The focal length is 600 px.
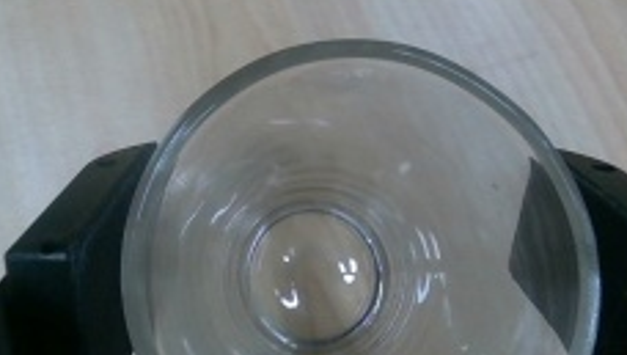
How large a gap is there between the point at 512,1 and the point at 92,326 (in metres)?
0.19

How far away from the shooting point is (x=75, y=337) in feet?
0.23

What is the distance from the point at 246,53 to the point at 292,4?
0.02 m

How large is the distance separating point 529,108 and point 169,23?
0.409 feet

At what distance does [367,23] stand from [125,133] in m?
0.09

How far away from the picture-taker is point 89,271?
72 mm

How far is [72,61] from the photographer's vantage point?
192mm

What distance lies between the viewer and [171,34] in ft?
0.65

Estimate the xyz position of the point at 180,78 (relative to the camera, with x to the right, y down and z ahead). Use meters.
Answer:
(-0.044, -0.033, 0.195)

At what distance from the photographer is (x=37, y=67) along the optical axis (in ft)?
0.63

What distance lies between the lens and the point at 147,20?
0.20 m

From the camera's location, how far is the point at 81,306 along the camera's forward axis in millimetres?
69

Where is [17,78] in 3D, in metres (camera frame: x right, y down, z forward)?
(-0.097, -0.032, 0.190)

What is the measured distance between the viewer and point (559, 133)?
204 mm

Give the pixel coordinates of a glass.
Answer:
(358, 273)
